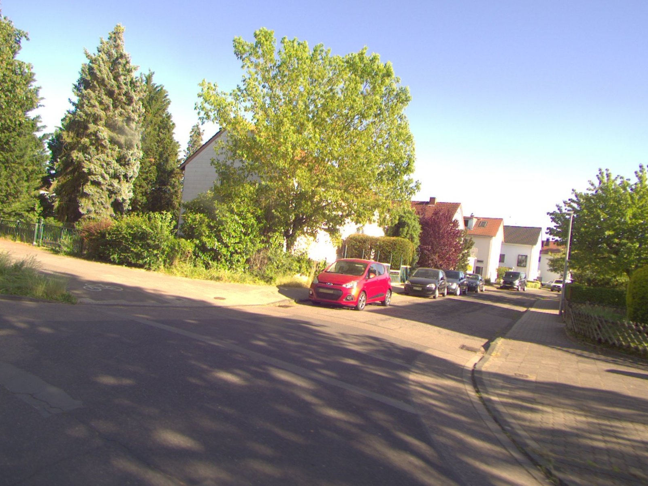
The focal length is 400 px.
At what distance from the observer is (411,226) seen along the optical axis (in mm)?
28433

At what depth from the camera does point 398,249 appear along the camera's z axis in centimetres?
2628

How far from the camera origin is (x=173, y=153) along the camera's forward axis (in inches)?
1591

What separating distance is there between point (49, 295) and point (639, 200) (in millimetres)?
26094

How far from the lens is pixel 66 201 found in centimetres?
2981

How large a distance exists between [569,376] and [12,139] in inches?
1106

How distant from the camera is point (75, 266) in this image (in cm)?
1256

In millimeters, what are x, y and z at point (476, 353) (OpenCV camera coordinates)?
(3164, 2230, 8485)

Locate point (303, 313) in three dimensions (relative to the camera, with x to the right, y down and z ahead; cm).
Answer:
(-52, 174, 1015)

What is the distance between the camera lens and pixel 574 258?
23354 millimetres

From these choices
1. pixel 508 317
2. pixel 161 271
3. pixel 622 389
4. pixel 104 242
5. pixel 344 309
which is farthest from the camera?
pixel 508 317

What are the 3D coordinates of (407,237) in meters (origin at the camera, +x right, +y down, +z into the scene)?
(5.85, -0.32, 28.48)

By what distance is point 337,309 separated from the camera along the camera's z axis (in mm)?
11995

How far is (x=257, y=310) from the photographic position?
32.9 feet

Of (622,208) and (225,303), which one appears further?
(622,208)

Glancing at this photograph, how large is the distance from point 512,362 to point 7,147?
26.3 metres

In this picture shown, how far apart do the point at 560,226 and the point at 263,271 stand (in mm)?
17787

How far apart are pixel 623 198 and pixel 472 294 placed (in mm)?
10142

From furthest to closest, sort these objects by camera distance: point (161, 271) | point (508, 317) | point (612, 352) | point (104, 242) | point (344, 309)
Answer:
point (508, 317), point (104, 242), point (161, 271), point (344, 309), point (612, 352)

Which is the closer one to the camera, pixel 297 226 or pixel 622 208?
pixel 297 226

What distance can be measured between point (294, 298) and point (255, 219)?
6.45m

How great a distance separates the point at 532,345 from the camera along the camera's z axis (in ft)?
31.7

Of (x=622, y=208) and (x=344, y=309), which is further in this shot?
(x=622, y=208)
